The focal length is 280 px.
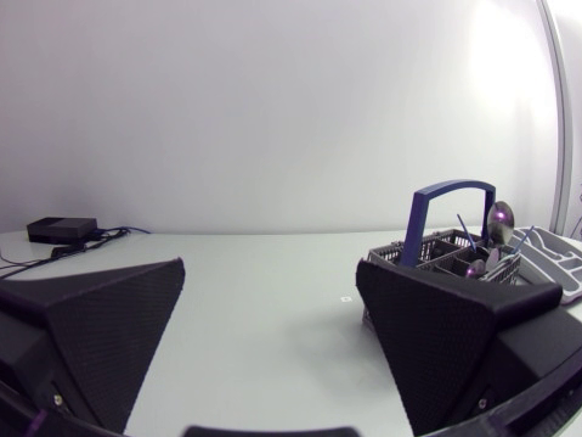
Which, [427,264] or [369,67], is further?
[369,67]

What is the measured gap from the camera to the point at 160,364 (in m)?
0.280

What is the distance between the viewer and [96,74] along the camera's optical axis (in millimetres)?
635

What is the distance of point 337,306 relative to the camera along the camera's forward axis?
441mm

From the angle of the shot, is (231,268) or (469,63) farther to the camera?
(469,63)

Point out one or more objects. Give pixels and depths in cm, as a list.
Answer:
- spoon bowl (501, 219): 23.9 cm

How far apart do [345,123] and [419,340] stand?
30.50 inches

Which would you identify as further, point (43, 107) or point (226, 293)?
point (43, 107)

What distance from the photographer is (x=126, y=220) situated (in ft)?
2.523

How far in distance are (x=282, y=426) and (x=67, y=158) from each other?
973mm

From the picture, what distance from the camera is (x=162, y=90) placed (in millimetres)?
683

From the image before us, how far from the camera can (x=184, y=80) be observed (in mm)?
685

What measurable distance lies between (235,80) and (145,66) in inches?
11.55

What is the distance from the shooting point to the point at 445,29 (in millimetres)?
708

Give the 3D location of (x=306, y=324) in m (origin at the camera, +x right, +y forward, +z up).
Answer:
(0.025, 0.391, -0.158)

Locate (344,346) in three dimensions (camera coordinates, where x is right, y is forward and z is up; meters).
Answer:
(0.074, 0.339, -0.172)

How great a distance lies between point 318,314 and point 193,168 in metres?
0.554

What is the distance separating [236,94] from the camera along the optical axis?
0.713 m
